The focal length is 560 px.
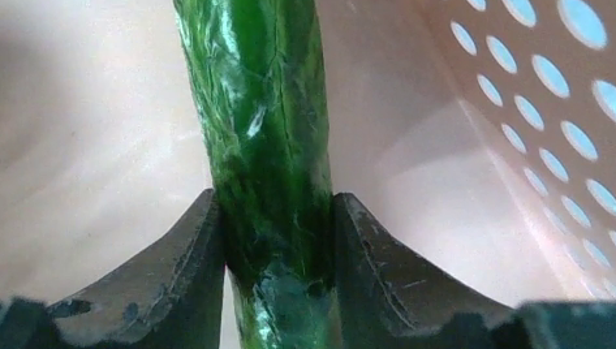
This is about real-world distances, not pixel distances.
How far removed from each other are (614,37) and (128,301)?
0.251 ft

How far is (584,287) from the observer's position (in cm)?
18.1

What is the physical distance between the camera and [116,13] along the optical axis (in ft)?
0.417

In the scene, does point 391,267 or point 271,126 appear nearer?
point 391,267

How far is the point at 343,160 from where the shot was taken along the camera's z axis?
15.5 centimetres

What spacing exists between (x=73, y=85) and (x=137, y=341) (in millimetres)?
90

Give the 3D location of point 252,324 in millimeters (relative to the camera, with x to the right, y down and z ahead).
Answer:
(-14, 36, 138)

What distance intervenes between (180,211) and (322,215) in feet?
0.149

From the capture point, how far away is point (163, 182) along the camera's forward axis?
0.485 ft

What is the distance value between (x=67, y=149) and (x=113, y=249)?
3.2 cm

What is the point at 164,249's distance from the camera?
0.329 ft

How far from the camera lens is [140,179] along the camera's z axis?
0.146m

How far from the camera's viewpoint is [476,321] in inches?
1.86

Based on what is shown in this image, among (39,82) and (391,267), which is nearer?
(391,267)

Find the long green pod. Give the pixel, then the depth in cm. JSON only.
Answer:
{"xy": [250, 43], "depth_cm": 10.6}

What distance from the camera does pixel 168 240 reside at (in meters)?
0.106

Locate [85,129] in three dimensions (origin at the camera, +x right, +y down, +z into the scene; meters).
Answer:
(-0.056, -0.011, 0.138)
